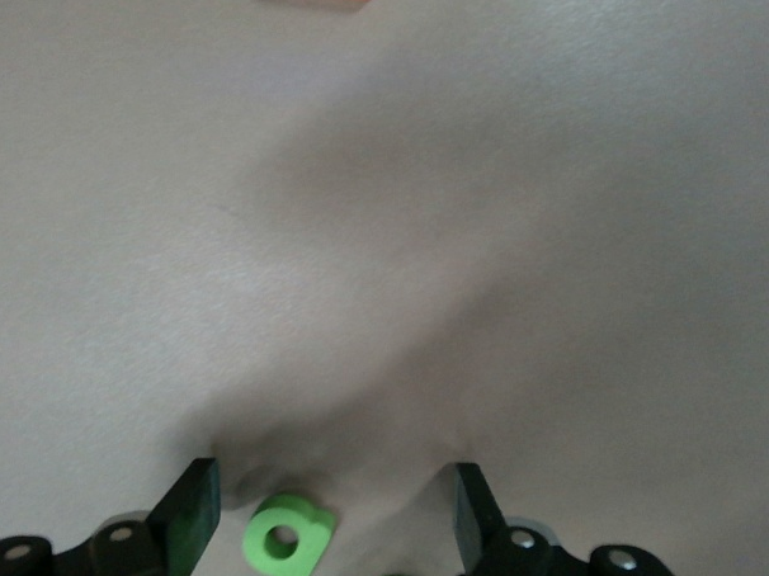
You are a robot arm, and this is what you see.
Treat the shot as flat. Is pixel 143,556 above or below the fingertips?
below
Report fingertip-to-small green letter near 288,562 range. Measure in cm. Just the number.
2.5
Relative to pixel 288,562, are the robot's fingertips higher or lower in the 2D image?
higher
